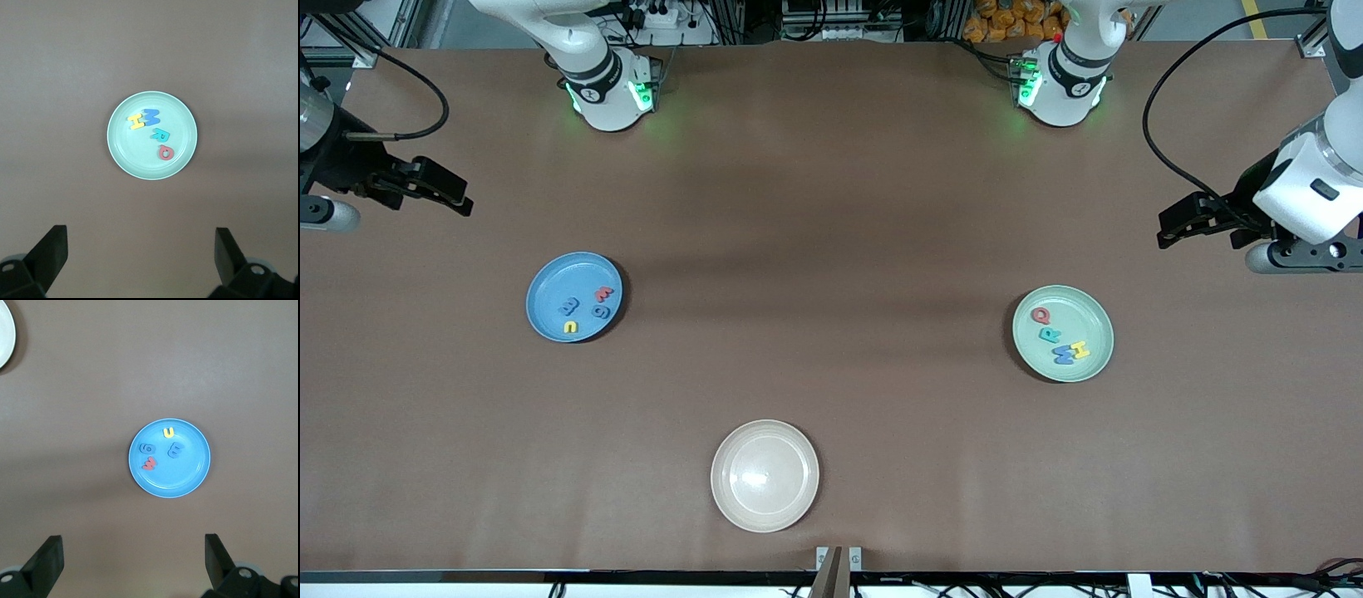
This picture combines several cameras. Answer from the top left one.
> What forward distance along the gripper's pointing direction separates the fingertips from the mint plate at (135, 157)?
Around 16.7 inches to go.
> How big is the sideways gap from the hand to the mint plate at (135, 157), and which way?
About 1.6 inches to the left.
